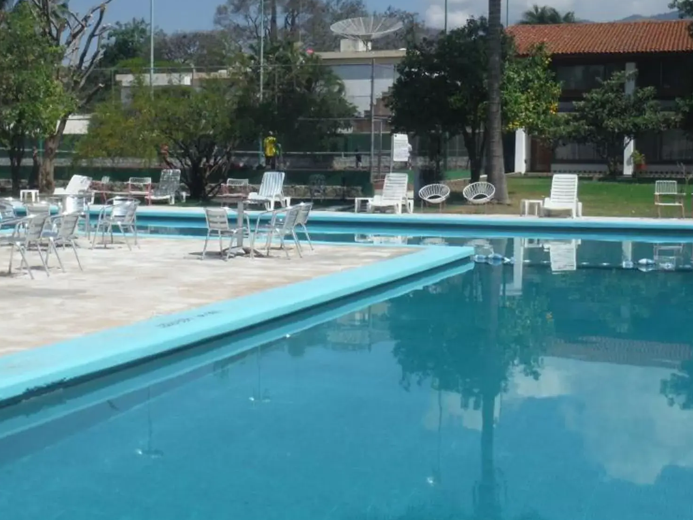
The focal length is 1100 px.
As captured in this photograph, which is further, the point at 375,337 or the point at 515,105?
the point at 515,105

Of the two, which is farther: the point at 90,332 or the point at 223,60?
the point at 223,60

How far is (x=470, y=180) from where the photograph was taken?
3053 centimetres

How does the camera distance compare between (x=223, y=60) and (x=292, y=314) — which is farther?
(x=223, y=60)

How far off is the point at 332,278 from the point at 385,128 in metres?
23.5

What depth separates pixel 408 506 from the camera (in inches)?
226

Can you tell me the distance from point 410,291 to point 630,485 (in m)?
7.73

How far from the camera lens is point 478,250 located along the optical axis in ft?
62.9

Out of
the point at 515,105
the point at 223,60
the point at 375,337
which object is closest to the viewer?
the point at 375,337

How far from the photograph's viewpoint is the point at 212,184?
28.4 metres

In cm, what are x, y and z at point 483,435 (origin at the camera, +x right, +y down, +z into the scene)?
(87, 112, 722)

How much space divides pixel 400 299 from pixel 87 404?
245 inches

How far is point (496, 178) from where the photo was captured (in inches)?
1007

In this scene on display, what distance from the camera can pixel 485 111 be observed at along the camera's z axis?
26927 mm

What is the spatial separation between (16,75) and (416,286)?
1718 cm

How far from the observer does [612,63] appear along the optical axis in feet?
152

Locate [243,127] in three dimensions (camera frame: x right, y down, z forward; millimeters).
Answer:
(-2588, -3321, 27362)

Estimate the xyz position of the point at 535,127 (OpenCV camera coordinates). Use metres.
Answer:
(4.85, -3.42, 28.65)

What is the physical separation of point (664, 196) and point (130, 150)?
13084mm

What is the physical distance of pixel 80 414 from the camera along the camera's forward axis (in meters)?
7.25

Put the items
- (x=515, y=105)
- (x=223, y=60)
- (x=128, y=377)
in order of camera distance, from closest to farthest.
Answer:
(x=128, y=377), (x=515, y=105), (x=223, y=60)

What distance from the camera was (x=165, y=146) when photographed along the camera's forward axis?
90.2 ft

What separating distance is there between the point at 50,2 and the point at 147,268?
66.2 ft
